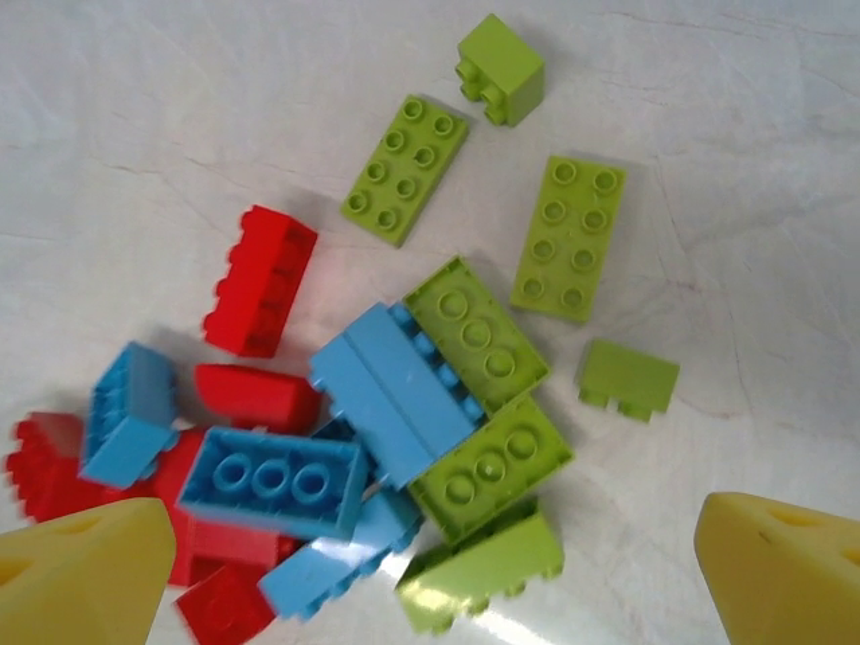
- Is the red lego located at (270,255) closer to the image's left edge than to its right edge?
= yes
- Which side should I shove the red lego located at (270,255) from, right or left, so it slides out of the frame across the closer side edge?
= right
